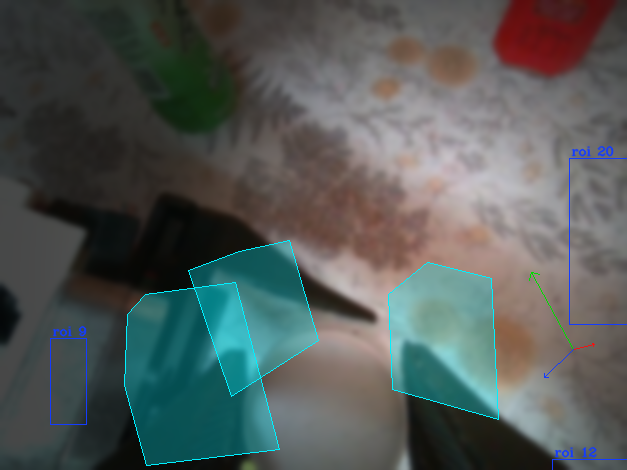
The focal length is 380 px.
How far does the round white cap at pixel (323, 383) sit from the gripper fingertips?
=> The gap is 0.4 cm.
